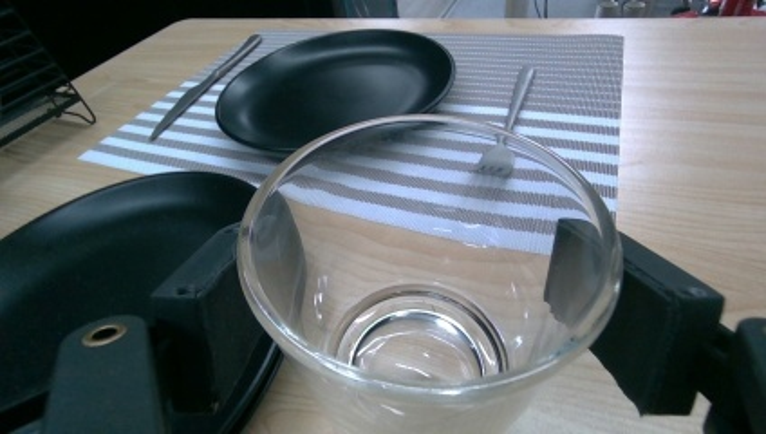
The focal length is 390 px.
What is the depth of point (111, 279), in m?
0.230
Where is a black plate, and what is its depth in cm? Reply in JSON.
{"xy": [342, 78], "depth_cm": 38.6}
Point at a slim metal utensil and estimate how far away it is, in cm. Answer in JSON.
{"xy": [495, 163], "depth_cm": 10.1}
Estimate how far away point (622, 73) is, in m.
0.340
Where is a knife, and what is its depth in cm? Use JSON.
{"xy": [196, 93], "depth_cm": 42.4}
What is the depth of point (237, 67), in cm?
46.4
